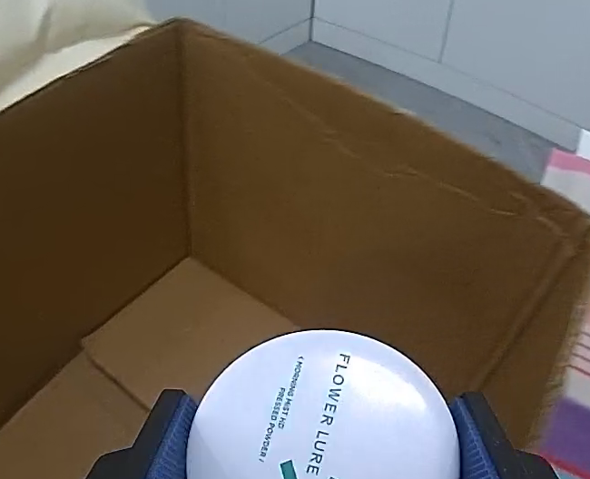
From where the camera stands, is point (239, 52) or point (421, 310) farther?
point (421, 310)

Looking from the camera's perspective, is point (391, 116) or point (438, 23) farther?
point (438, 23)

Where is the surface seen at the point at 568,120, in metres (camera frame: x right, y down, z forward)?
(0.697, -0.313, 1.286)

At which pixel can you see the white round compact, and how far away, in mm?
(323, 463), 103 mm

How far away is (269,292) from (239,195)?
0.290 ft

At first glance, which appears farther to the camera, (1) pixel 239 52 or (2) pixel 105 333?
(2) pixel 105 333

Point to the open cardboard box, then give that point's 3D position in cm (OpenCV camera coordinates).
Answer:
[359, 186], at (3.7, -3.1, 31.8)

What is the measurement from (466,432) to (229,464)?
47 millimetres

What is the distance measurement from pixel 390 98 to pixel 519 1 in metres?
0.43

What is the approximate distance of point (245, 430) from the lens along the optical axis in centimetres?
10.7

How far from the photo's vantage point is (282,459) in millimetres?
103

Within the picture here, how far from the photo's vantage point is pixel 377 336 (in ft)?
1.27

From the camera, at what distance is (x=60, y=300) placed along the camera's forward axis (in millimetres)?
355

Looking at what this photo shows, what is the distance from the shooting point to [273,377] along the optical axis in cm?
11.1

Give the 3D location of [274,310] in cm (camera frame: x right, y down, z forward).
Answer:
(-1.7, 5.7, 44.6)

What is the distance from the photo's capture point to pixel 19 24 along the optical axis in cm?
41.6

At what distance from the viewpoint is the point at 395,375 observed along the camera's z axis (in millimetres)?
110

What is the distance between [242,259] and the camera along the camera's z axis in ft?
1.43

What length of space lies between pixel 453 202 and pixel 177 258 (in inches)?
10.10
